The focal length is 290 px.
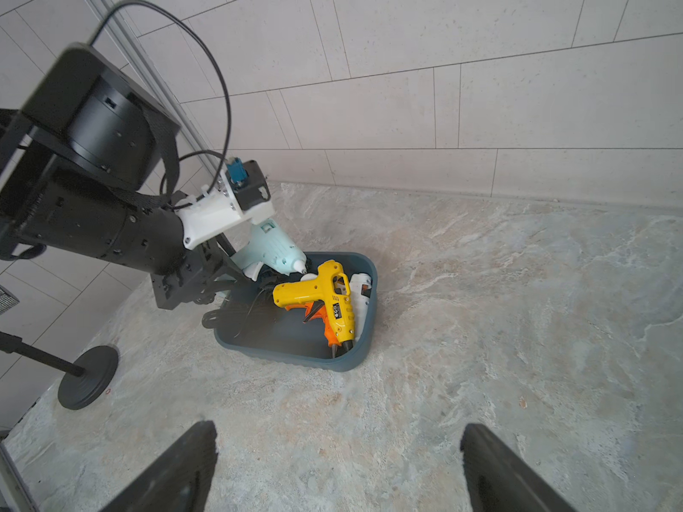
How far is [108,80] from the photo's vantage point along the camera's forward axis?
203mm

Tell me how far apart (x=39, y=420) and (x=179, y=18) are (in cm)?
76.2

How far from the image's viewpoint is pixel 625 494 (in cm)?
25.4

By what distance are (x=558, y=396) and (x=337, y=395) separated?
258 mm

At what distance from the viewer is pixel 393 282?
46.7 cm

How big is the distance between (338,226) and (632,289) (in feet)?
1.454

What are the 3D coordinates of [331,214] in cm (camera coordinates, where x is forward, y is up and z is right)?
(61.9, 8.0, -2.4)

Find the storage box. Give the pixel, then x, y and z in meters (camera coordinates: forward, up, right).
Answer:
(295, 360), at (0.397, -0.138, -0.065)

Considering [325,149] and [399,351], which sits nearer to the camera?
[399,351]

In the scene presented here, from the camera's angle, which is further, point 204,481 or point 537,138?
point 537,138

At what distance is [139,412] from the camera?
46.9 centimetres

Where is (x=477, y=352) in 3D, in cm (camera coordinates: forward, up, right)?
(36.4, -11.6, 17.3)

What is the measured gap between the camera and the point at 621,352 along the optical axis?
1.050 ft

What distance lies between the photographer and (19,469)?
47.3 cm

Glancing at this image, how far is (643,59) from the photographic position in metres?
0.336

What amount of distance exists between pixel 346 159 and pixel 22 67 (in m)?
0.623

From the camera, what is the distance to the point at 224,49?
56.2 cm

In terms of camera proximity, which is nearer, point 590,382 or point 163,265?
point 163,265
